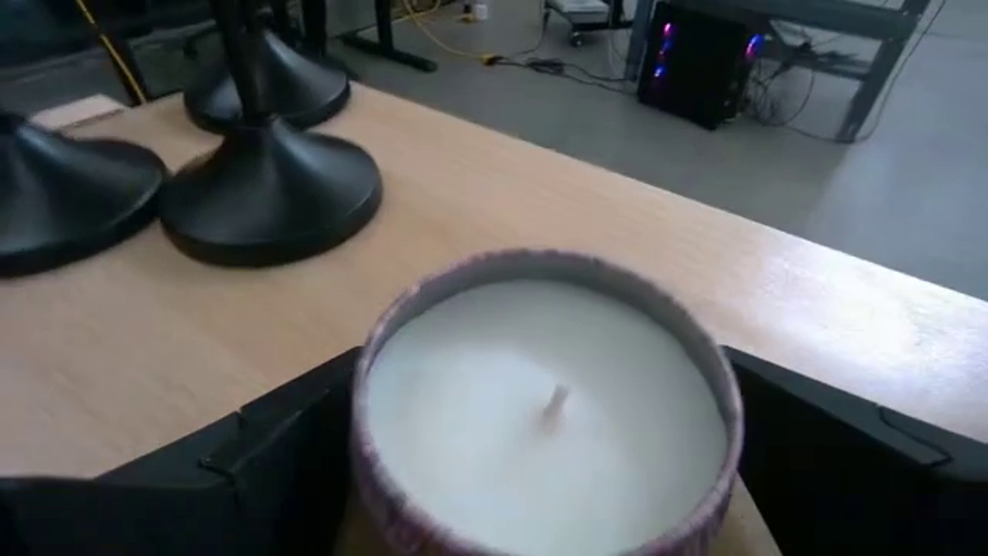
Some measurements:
the bases seen at (x=272, y=195) lateral displacement (inches; positive means right)	-3.1
side shift to align with the white jar candle seen at (x=539, y=403) (inches; use signs: + is right)	-0.2
